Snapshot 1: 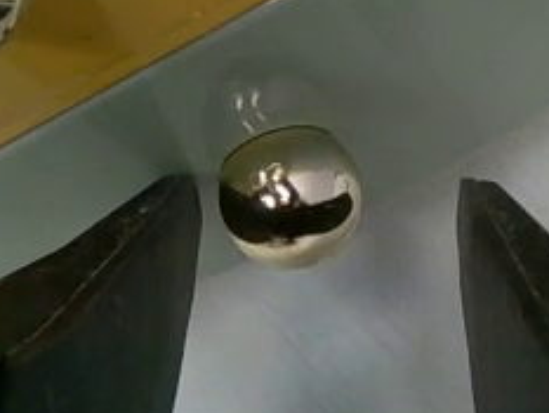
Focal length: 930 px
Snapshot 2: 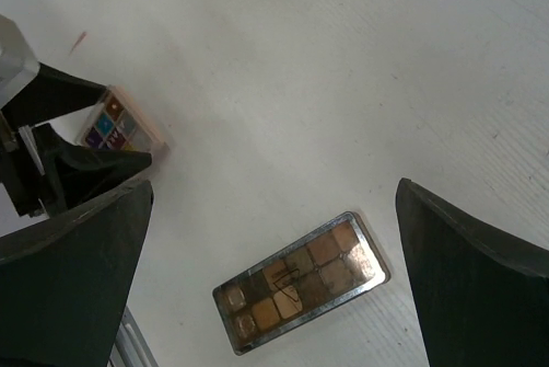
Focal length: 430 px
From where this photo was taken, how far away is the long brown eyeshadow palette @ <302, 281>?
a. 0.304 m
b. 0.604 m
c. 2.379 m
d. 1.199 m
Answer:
a
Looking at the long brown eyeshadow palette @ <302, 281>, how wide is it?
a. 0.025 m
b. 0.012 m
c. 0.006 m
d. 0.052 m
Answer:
d
